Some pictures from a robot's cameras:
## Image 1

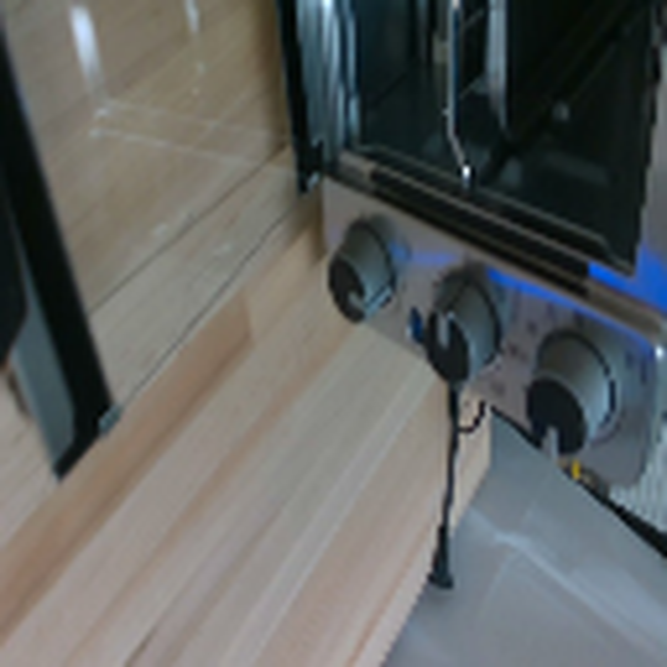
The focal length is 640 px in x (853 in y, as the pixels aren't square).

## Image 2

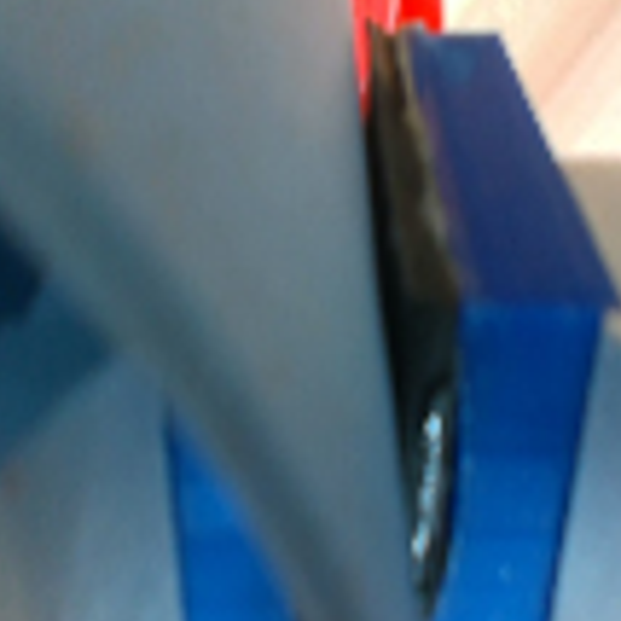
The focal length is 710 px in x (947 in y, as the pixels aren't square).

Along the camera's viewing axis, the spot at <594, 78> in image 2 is 43.2 centimeters out.
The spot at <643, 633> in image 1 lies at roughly 69.0 centimeters from the camera.
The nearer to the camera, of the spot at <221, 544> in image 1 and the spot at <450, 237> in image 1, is the spot at <450, 237> in image 1.
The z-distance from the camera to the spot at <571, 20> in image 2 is 41.3 centimeters.
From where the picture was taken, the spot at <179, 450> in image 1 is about 36.7 centimeters away.
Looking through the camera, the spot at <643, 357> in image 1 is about 28.0 centimeters away.
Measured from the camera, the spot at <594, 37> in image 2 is 42.0 centimeters away.
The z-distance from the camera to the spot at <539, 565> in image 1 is 73.7 centimeters.
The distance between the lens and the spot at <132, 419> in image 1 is 33.5 centimeters.
